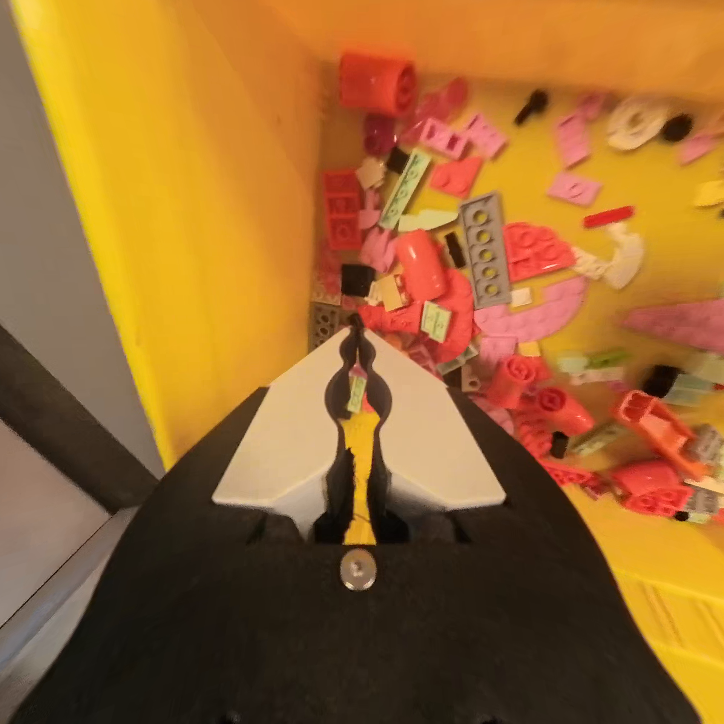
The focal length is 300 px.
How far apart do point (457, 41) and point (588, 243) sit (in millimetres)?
87

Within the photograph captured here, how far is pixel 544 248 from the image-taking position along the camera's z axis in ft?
0.425

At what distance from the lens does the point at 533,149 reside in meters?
0.116

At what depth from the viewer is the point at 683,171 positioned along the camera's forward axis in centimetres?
10.9

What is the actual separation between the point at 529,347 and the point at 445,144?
0.097 meters

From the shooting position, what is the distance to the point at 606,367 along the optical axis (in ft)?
0.480

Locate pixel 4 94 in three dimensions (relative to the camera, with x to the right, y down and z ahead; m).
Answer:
(-0.183, -0.136, 0.155)

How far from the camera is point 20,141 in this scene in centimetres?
16.6

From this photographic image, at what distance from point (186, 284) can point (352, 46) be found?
99 mm

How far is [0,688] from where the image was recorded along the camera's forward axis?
4.142ft

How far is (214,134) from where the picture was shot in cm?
8.2

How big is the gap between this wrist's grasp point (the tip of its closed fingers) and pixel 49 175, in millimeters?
200

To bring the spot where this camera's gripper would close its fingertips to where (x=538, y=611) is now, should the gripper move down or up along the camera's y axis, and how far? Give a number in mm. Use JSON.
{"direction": "down", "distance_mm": 53}

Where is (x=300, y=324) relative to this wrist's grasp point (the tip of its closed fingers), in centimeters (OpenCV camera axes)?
(-3.4, -0.5, 1.3)

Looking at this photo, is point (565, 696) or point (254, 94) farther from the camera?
point (254, 94)

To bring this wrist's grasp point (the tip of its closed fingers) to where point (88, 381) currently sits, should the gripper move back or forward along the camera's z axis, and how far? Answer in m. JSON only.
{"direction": "forward", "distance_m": 0.105}

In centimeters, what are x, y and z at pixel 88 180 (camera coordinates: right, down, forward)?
(-5.3, -3.5, 5.9)

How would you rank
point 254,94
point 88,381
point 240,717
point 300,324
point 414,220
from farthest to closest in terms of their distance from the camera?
point 88,381 → point 300,324 → point 414,220 → point 254,94 → point 240,717

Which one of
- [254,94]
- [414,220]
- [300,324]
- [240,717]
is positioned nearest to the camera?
[240,717]

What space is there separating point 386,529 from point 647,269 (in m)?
0.163

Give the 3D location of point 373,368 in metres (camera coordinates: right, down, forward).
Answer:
(0.004, 0.002, 0.105)

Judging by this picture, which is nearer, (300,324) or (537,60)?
(537,60)

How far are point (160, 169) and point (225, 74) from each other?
3.4 cm

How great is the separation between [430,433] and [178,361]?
7.7cm

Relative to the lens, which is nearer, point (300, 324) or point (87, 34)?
point (87, 34)

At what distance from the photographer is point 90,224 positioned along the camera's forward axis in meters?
0.063

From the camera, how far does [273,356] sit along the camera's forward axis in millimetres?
147
